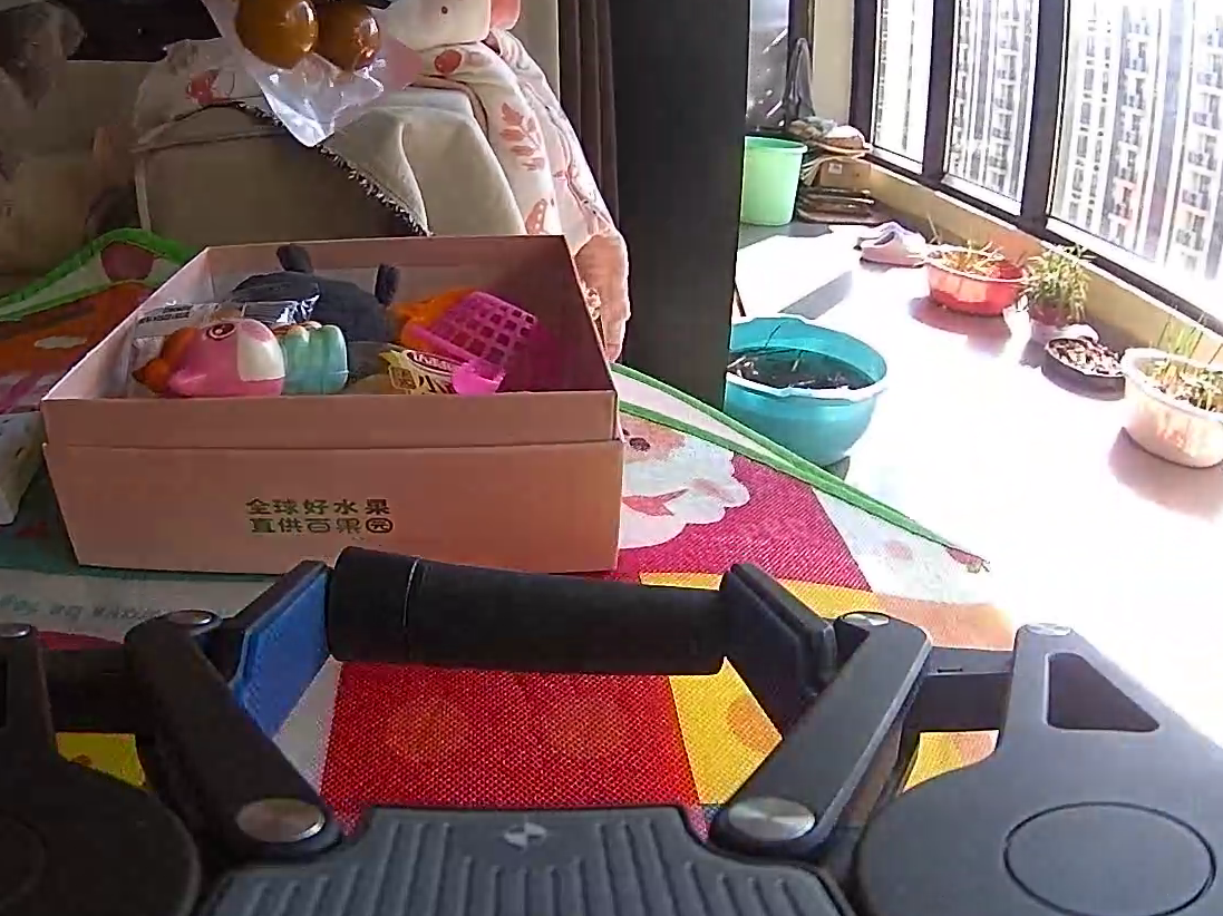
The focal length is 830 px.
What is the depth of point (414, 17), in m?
0.581
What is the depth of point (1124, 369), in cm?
144.8
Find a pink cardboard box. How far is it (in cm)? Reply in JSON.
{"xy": [510, 480], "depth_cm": 26.1}
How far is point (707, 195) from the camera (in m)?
1.111
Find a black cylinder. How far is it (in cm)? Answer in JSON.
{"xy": [391, 605], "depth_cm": 12.4}
